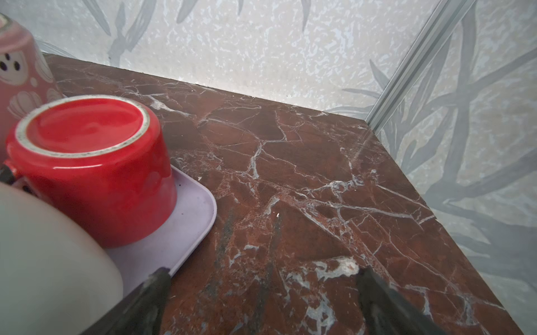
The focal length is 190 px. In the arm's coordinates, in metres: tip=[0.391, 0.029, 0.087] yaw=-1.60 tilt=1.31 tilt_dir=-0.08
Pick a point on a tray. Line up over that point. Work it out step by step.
Tray: pixel (165, 249)
Where the gripper would land: (239, 318)
Offset right in the image ≈ -0.069 m
Offset up in the image ≈ 0.044 m
Image right, in the arm's axes = (cos(yaw), sin(yaw)) = (cos(-1.60), sin(-1.60)) = (-0.029, -1.000)
Image up, in the arm's axes = (-sin(yaw), cos(yaw)) = (1.000, -0.029)
Move = offset right · image right + offset up · image up = -0.069 · (-0.029, -1.000) + 0.044 · (1.000, -0.029) = (0.046, 0.068) m
Goal = tip + move = (0.391, 0.029) + (0.046, 0.068) = (0.437, 0.097) m
Distance to move = √(0.046² + 0.068²) = 0.082 m
Lined up before moving (within 0.02 m)? 0.082 ≥ 0.02, so no
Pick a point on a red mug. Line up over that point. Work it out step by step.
Red mug: pixel (88, 152)
Where the gripper would land: (239, 318)
Offset right in the image ≈ -0.104 m
Offset up in the image ≈ 0.053 m
Image right, in the arm's axes = (cos(yaw), sin(yaw)) = (cos(-1.60), sin(-1.60)) = (-0.029, -1.000)
Image up, in the arm's axes = (-sin(yaw), cos(yaw)) = (1.000, -0.029)
Move = offset right · image right + offset up · image up = -0.104 · (-0.029, -1.000) + 0.053 · (1.000, -0.029) = (0.056, 0.102) m
Goal = tip + move = (0.391, 0.029) + (0.056, 0.102) = (0.447, 0.131) m
Distance to move = √(0.056² + 0.102²) = 0.116 m
Lined up before moving (within 0.02 m)? 0.116 ≥ 0.02, so no
